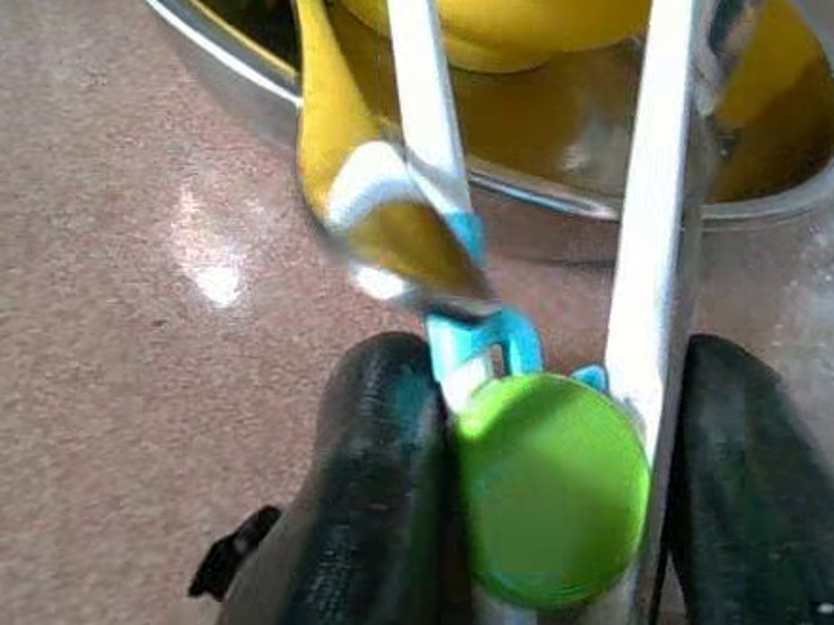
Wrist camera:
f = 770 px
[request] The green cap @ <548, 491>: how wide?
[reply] 0.8 inches
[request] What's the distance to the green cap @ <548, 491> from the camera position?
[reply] 3.1 inches
